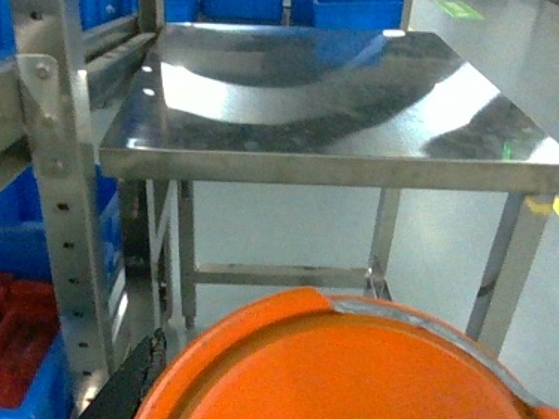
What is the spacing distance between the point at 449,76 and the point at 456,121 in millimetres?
199

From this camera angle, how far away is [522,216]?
749 mm

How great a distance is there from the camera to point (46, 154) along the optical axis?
58.2 cm

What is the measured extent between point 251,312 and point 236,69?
92.7cm

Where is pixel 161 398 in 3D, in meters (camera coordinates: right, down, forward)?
(-0.014, 0.022, 0.069)

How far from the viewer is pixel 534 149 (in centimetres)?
74.1

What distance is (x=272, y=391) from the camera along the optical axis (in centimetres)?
6.8

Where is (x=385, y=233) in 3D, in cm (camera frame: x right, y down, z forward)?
(24.9, 5.8, 145.7)

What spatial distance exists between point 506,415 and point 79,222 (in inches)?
24.03

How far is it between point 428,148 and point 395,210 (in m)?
0.713

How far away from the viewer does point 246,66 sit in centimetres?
98.4

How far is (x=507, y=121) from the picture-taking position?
32.31 inches

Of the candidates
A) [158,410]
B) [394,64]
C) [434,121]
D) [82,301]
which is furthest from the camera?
[394,64]

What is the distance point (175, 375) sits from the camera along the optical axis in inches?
2.79

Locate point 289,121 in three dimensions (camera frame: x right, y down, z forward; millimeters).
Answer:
(12, -114, 784)

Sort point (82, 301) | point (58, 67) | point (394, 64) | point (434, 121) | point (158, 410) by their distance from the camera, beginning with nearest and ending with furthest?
point (158, 410), point (58, 67), point (82, 301), point (434, 121), point (394, 64)

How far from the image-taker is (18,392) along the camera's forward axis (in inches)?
32.70

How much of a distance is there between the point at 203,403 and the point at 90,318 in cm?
68.1

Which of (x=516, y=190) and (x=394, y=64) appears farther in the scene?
(x=394, y=64)

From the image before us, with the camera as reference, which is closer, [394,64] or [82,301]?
[82,301]

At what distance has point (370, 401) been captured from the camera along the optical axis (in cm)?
6.9

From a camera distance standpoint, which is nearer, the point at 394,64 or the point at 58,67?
the point at 58,67

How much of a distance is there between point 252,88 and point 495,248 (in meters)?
0.401
